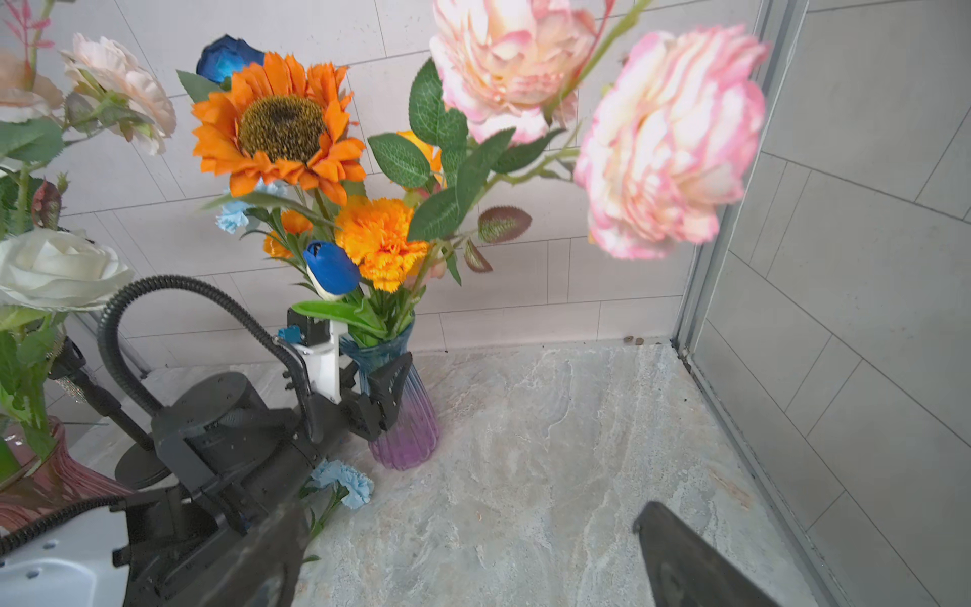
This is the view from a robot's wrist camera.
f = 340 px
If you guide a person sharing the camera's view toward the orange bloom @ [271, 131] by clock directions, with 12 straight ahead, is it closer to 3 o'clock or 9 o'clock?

9 o'clock

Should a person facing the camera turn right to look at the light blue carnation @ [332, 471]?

yes

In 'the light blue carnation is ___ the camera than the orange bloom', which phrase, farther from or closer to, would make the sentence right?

farther from

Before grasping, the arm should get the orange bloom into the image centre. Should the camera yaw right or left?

left

